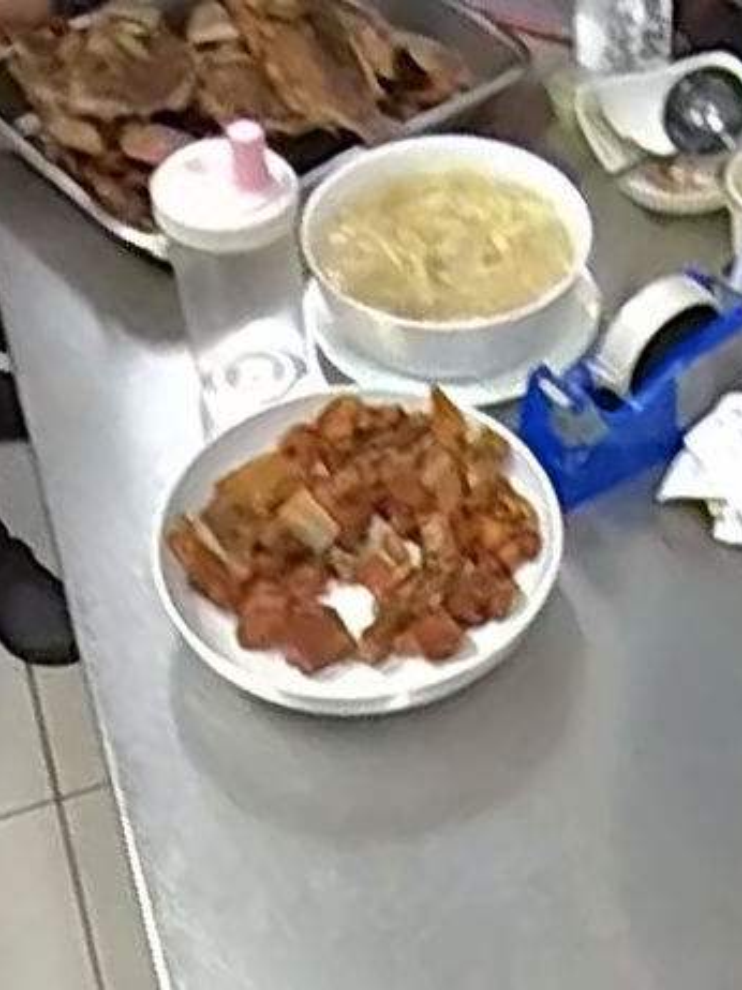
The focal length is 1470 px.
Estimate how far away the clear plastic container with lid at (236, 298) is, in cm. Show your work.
Edges: (205, 139), (269, 405)
Real size ≈ 17.2 cm
Size in pixels = √((269 − 205)² + (405 − 139)²) = 274 px
Distance from the camera = focal length × real size / size in pixels = 1470 × 17.2 / 274 = 92.3 cm
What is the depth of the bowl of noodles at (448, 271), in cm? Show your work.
Edges: (301, 246), (591, 246)
Real size ≈ 19.7 cm
Size in pixels = 591 − 301 = 290 px
Distance from the camera = focal length × real size / size in pixels = 1470 × 19.7 / 290 = 99.9 cm
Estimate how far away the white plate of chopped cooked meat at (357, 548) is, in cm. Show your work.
Edges: (152, 550), (564, 550)
Real size ≈ 23.9 cm
Size in pixels = 564 − 152 = 412 px
Distance from the camera = focal length × real size / size in pixels = 1470 × 23.9 / 412 = 85.3 cm
